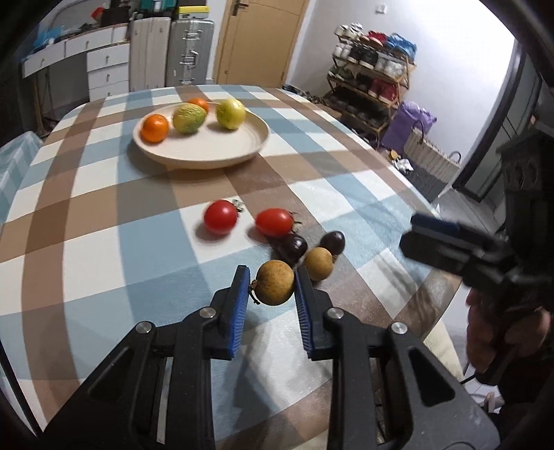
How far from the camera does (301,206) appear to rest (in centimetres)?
23.8

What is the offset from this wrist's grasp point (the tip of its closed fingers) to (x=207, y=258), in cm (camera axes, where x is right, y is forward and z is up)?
(-5.2, 3.8, 0.0)

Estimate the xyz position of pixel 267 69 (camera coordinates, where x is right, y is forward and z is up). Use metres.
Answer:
(-0.044, 2.125, 1.774)

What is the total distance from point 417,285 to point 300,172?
0.212 meters

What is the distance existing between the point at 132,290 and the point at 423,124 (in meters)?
1.544

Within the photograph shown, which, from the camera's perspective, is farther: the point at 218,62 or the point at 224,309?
the point at 218,62

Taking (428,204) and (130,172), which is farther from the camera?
(428,204)

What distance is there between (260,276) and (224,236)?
8.2cm

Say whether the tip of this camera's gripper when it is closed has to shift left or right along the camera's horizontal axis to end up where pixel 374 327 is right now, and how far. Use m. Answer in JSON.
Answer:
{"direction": "right", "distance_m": 0.041}

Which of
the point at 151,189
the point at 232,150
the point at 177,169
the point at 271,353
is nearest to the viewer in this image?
the point at 271,353

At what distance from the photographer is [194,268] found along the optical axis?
0.160 meters

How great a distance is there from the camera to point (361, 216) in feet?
0.836

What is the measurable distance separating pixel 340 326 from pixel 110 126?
0.426 metres

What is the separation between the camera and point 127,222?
16.9cm

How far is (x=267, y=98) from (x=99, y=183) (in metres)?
0.464

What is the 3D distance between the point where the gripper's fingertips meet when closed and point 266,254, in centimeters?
5.5

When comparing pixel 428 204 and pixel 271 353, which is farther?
pixel 428 204

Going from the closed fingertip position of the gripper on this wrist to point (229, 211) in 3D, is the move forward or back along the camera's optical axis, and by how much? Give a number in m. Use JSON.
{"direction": "forward", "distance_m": 0.047}

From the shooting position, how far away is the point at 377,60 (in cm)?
112.7

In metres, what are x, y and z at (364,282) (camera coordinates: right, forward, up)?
(0.091, 0.187, -0.064)

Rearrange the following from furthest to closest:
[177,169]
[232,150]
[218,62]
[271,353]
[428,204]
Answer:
[218,62] > [428,204] > [232,150] > [177,169] > [271,353]

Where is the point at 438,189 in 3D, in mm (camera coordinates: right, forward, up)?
(976, 956, 161)

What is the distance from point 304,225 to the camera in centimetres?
22.0

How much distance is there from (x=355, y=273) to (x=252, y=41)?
253.1 centimetres

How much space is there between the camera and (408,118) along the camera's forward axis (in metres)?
1.086

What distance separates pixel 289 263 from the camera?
17.6 cm

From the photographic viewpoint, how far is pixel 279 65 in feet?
7.056
